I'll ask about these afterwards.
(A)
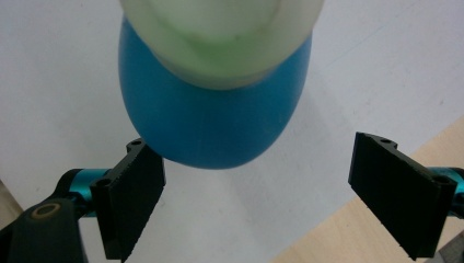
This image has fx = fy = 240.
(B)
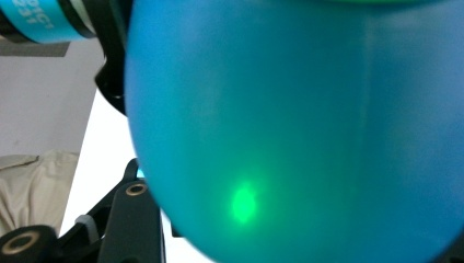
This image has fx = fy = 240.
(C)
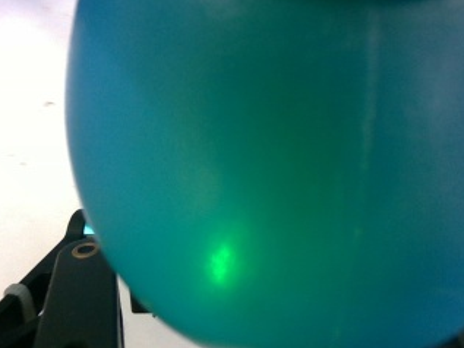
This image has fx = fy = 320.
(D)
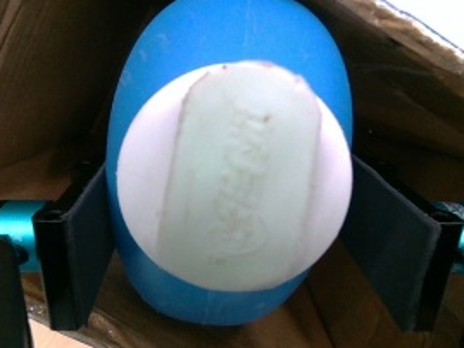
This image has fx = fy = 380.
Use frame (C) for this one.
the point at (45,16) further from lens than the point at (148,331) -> Yes.
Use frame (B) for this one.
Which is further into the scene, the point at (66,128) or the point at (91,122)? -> point at (66,128)
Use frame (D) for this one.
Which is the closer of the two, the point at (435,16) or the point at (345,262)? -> point at (345,262)
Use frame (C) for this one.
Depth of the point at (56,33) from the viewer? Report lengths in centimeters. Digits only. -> 31.2
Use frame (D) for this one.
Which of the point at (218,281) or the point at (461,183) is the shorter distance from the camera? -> point at (218,281)
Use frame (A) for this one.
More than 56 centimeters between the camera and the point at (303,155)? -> No.
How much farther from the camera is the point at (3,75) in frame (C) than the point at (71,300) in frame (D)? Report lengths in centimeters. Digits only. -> 21.0
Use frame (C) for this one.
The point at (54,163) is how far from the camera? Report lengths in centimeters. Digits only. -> 23.5
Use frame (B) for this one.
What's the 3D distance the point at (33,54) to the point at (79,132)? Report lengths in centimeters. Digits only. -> 57.7
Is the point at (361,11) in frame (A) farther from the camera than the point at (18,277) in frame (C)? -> Yes.
